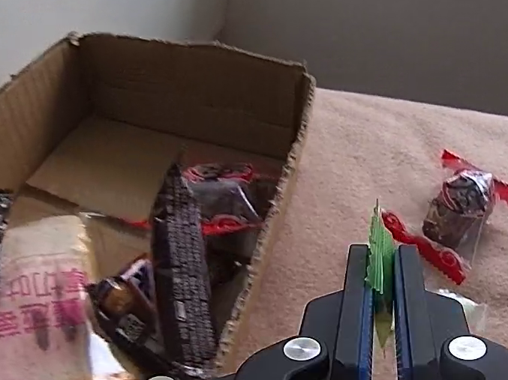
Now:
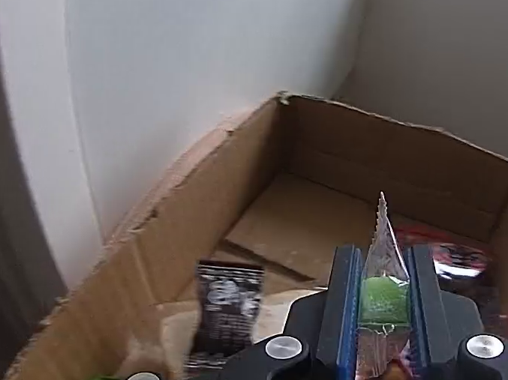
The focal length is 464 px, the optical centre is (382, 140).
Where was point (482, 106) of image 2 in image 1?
[358, 42]
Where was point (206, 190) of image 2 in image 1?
out of view
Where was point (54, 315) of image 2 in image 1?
out of view
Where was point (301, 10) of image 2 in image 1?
out of view
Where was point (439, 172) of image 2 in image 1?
[225, 88]
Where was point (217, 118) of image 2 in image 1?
hidden
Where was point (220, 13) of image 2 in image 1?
out of view
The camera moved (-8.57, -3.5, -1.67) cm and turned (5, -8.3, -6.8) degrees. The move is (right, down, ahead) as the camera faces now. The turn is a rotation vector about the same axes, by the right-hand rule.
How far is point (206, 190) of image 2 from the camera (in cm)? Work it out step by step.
Same point in image 1: out of view, so can't triangulate
Depth by eye ~ 22.2 cm
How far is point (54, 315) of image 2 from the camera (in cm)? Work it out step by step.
Same point in image 1: out of view, so can't triangulate
Depth by eye ~ 12.5 cm
